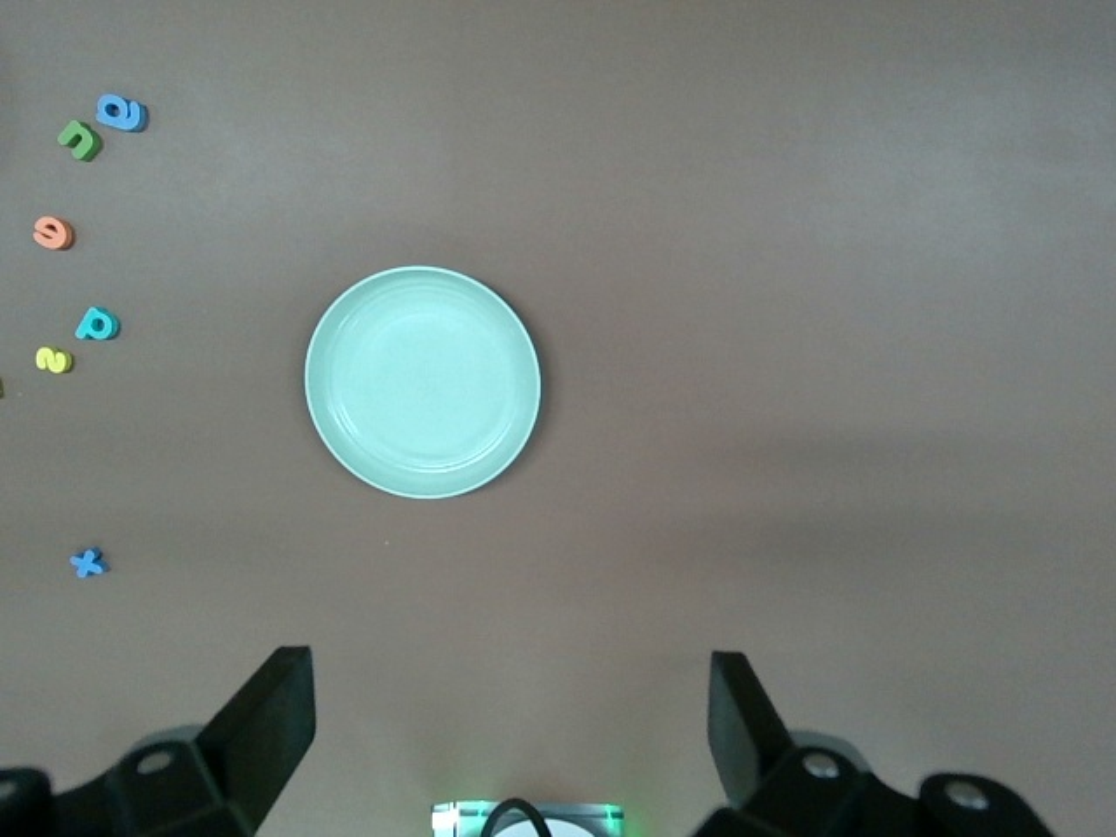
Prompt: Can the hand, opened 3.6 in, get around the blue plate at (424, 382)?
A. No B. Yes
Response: A

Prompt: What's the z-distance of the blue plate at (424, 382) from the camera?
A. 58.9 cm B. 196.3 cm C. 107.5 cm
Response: A

